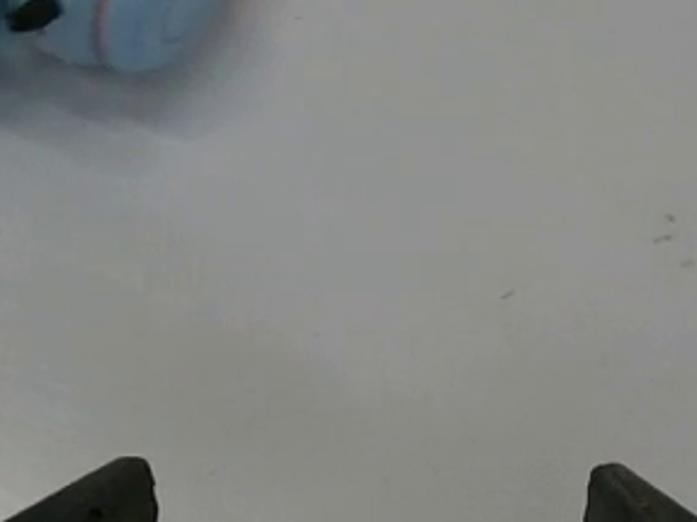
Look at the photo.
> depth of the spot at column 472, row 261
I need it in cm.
Approximately 37.9 centimeters.
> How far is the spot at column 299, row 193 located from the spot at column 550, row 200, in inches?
Roughly 4.2 inches in a straight line.
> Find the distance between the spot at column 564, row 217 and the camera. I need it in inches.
Estimated at 15.7 inches.
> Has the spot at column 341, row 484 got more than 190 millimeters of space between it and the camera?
Yes.
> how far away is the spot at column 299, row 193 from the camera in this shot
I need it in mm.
375 millimeters.
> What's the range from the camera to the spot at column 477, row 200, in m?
About 0.392 meters.
